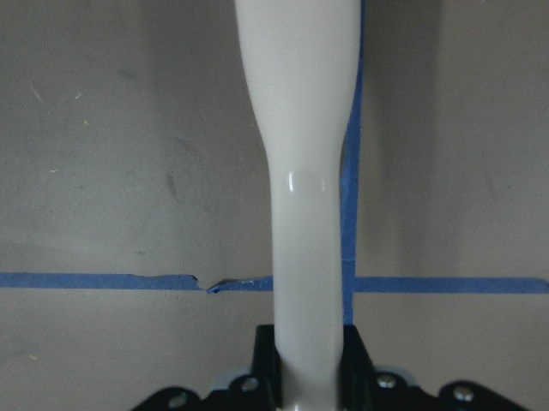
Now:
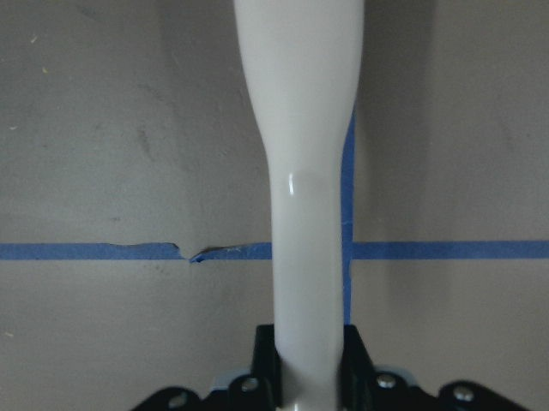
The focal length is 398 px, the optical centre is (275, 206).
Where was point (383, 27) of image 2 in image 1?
[384, 95]
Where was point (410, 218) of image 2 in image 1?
[406, 257]
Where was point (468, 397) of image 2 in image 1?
on the gripper
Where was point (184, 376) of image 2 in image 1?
hidden
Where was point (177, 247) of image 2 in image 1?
[196, 279]
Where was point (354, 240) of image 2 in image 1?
[356, 275]
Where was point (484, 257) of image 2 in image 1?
[472, 291]
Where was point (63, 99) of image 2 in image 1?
[100, 147]
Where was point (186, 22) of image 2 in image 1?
[214, 86]
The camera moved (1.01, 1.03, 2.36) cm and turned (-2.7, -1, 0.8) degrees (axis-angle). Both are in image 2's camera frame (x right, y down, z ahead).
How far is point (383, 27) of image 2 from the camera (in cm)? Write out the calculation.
Same point in image 1: (384, 95)
Lens distortion: small
Without the rotation = (384, 95) rotated by (2.7, 1, -0.8) degrees = (391, 72)
Shift in y = 72 - 27 = 45 px
Pixels from centre = 72 - 206 = -134 px
Depth = (focal length * move down - pixels from centre * move ahead) / shift = (398 * 1.03 - (-134) * 2.36) / 45 = (409.94 - (-316.24)) / 45 = 726.18 / 45 = 16.1 cm
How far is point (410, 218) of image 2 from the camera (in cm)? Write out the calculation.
Same point in image 1: (406, 257)
Lens distortion: small
Without the rotation = (406, 257) rotated by (2.7, 1, -0.8) degrees = (414, 236)
Shift in y = 236 - 218 = 18 px
Pixels from centre = 236 - 206 = 30 px
Depth = (focal length * move down - pixels from centre * move ahead) / shift = (398 * 1.03 - 30 * 2.36) / 18 = (409.94 - 70.8) / 18 = 339.14 / 18 = 18.8 cm
